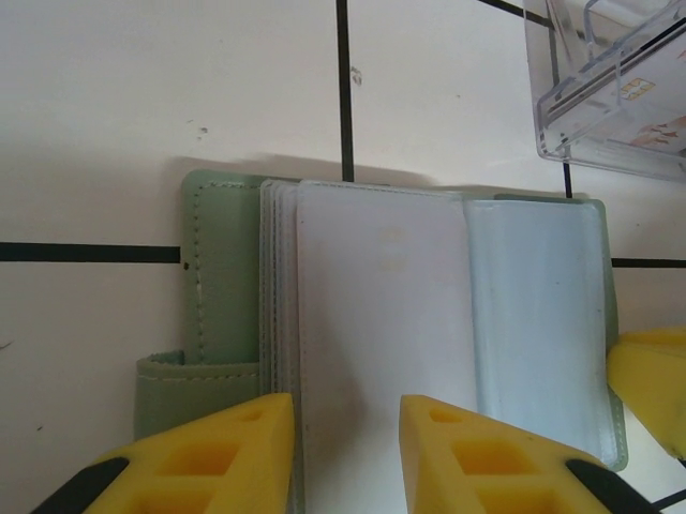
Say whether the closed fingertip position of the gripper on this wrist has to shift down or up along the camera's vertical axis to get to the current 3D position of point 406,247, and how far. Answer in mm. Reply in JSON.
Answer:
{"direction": "up", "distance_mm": 37}

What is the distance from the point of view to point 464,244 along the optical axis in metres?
0.125

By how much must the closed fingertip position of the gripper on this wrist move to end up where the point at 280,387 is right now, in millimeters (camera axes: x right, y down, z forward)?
(-15, -5, 3)

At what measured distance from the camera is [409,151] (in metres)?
0.133

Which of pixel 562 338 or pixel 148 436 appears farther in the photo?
pixel 562 338

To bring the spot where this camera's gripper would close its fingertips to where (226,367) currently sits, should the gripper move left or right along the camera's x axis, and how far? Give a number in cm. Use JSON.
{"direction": "left", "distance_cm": 2.7}

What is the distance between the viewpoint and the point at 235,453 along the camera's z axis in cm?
7.1

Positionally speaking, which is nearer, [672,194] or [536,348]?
[536,348]

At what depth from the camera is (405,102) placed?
13.5cm

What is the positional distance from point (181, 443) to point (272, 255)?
0.046 metres

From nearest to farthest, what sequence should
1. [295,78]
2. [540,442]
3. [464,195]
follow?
[540,442], [295,78], [464,195]

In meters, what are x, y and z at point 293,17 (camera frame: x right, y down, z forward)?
(-0.014, -0.069, 0.120)

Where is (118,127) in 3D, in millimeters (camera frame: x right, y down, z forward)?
(-51, -30, 96)

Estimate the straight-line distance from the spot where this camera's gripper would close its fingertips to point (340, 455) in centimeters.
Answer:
1.2

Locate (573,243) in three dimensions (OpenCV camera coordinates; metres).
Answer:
(0.085, -0.006, 0.153)

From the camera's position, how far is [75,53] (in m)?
0.094

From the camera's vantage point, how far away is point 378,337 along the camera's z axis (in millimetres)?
105

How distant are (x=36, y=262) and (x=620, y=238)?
0.203 m

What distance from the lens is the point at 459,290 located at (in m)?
0.122

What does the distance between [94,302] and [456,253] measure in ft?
0.304

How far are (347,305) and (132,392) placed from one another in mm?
52

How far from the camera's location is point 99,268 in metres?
0.092

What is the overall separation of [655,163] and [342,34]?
0.162 metres

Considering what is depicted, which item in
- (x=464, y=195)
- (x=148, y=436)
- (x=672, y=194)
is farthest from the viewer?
(x=672, y=194)

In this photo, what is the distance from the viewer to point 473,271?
5.14 inches

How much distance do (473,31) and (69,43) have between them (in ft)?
0.421

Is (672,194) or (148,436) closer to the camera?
(148,436)
